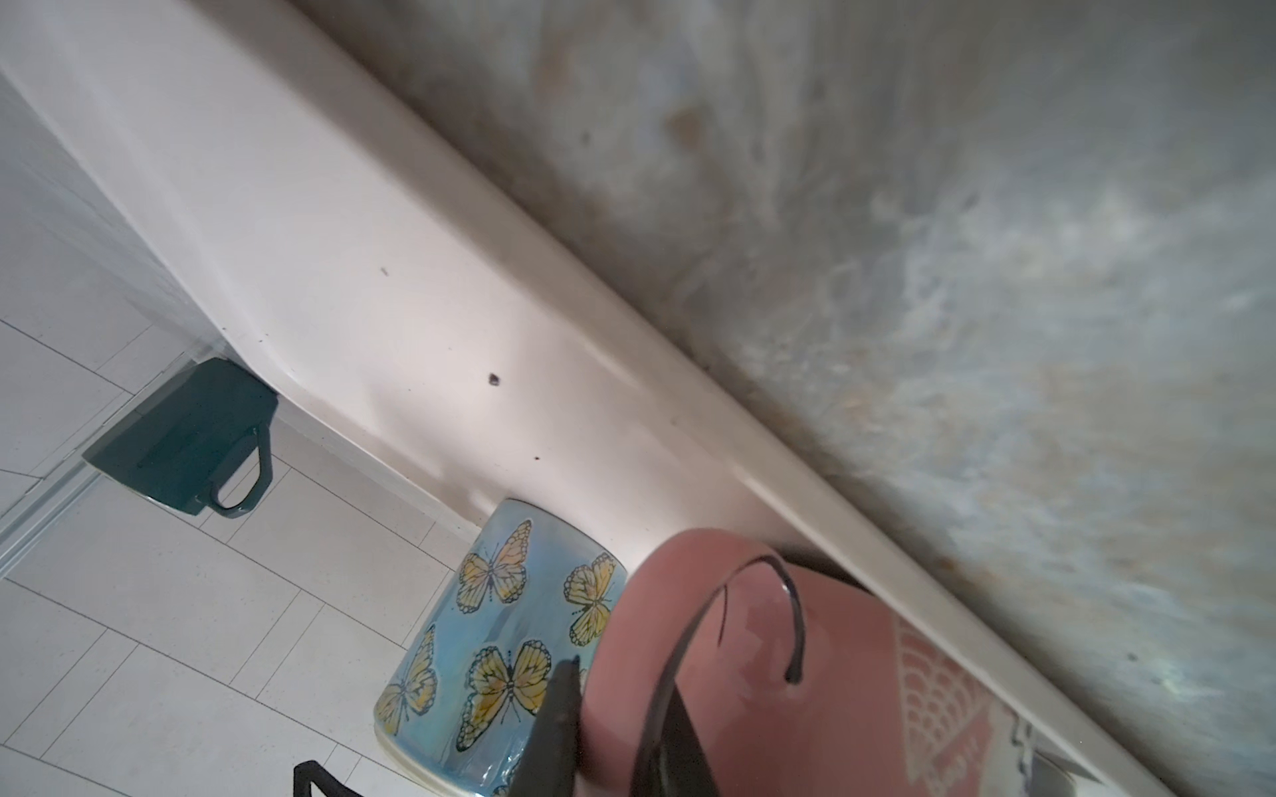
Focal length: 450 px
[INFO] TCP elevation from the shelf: 4.9 cm
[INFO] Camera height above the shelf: 5.0 cm
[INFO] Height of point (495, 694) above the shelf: 7.3 cm
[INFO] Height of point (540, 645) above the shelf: 4.9 cm
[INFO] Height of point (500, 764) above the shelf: 9.4 cm
